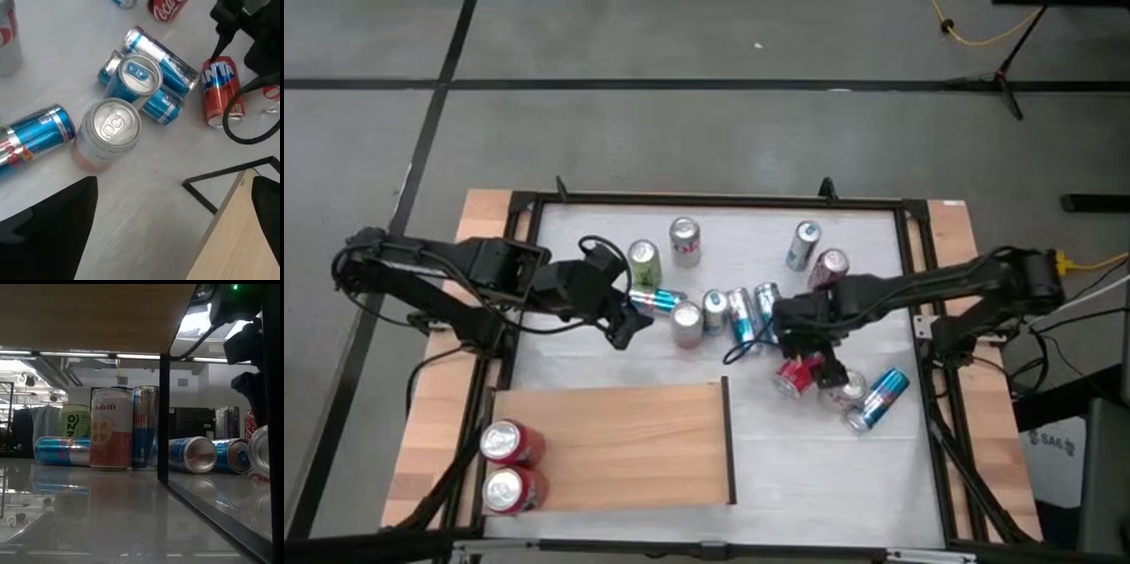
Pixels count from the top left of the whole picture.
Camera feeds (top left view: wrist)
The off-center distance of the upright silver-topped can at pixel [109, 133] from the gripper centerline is 2 in to the left.
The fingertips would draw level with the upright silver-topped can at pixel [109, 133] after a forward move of 6 in.
